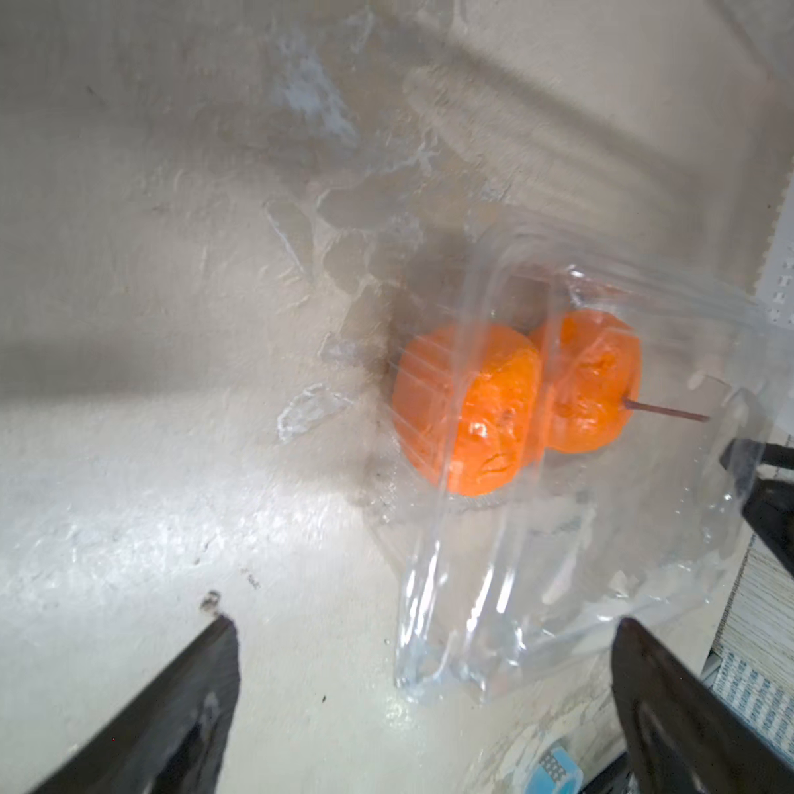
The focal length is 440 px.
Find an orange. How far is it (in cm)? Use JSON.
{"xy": [490, 434], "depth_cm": 14.3}
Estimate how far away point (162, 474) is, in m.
0.128
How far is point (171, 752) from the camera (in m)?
0.067
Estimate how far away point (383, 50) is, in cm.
12.8
